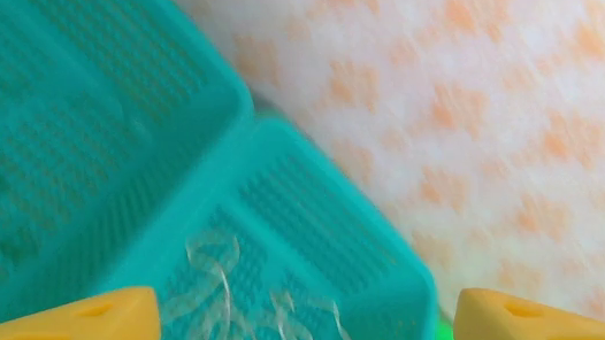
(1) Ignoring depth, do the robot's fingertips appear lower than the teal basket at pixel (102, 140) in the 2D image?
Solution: Yes.
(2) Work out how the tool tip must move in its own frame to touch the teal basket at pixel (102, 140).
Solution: Left: 17.7 centimeters, down: 9.7 centimeters, forward: 28.1 centimeters.
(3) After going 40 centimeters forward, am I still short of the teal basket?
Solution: No.
